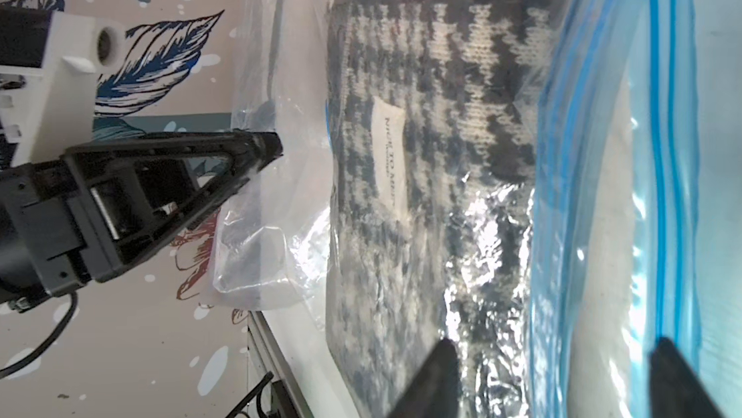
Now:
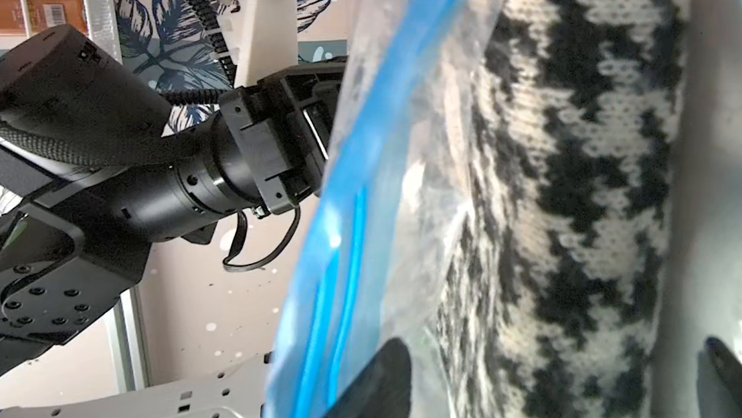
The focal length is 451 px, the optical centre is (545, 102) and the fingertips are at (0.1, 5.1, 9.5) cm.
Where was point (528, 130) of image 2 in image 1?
[475, 132]
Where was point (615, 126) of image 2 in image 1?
[530, 126]
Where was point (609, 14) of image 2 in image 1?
[528, 59]
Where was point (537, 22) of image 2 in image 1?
[485, 63]
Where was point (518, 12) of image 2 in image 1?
[471, 58]
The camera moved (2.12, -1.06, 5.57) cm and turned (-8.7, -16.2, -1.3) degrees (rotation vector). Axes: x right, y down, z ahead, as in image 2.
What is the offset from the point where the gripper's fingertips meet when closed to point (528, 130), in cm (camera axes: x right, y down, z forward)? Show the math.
Same point in image 1: (475, 132)
Lens distortion: small
Corrected for the turn = (475, 132) rotated by (8.7, 16.2, 1.3) degrees = (604, 63)
Disparity in x = 604 − 528 = 76 px
Pixels from centre = 604 − 545 = 59 px
Depth = (focal length × move right − pixels from centre × move ahead) / disparity = (451 × 2.12 − 59 × 5.57) / 76 = (956.12 − 328.63) / 76 = 627.49 / 76 = 8.3 cm
Right of the camera = (x − centre x) × depth / focal length = (528 − 545) × 8.3 / 451 = -0.3 cm
Down from the camera = (y − centre y) × depth / focal length = (130 − 102) × 8.3 / 451 = 0.5 cm
From the fingertips = (right, down, depth) − fingertips = (-0.3, 0.5, 8.3) − (0.1, 5.1, 9.5) = (-0.4, -4.6, -1.2) cm
Between the fingers? no
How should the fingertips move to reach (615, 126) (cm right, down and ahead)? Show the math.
Same point in image 1: (530, 126)
Lens distortion: small, but non-square pixels can throw off triangulation
Estimated depth ≈ 8.4 cm
Right of the camera = (x − centre x) × depth / focal length = (615 − 545) × 8.4 / 451 = 1.3 cm
Down from the camera = (y − centre y) × depth / focal length = (126 − 102) × 8.4 / 451 = 0.4 cm
From the fingertips = (right, down, depth) − fingertips = (1.3, 0.4, 8.4) − (0.1, 5.1, 9.5) = (1.2, -4.7, -1.1) cm
Between the fingers? no
